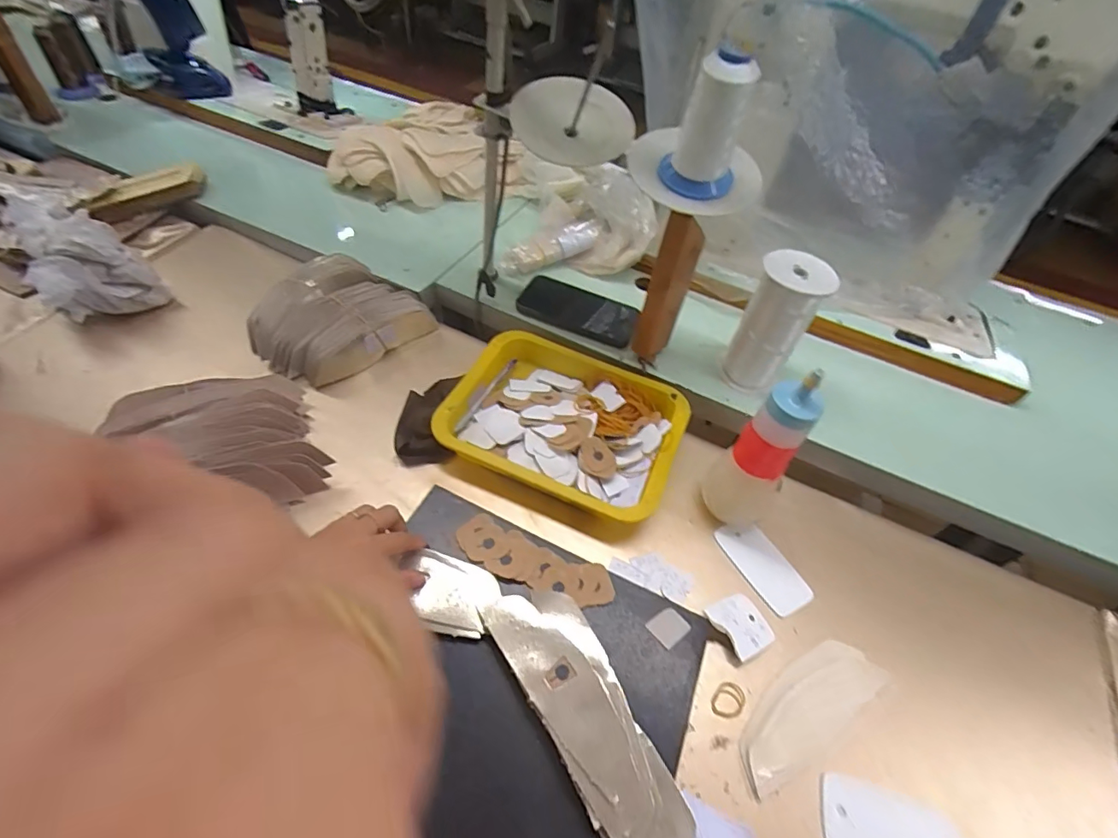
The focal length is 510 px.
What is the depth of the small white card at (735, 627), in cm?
48.0
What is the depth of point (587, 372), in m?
0.572
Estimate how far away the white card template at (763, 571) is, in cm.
53.0
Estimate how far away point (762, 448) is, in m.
0.471
